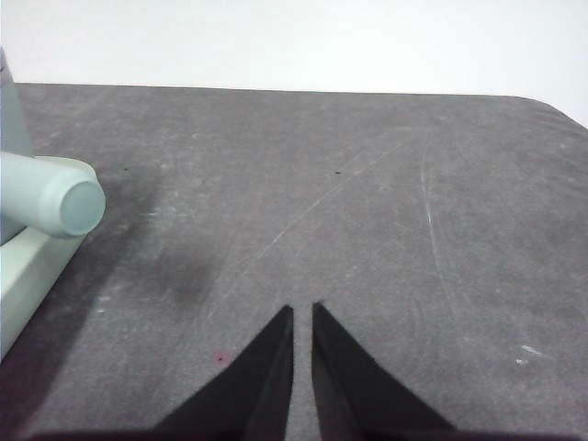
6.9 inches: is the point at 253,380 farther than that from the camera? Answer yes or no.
No
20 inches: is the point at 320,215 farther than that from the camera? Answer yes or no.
No
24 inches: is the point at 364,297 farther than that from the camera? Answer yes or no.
No
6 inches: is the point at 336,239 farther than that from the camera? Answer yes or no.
Yes
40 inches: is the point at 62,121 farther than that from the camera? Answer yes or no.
No
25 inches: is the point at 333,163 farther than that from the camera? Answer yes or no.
No
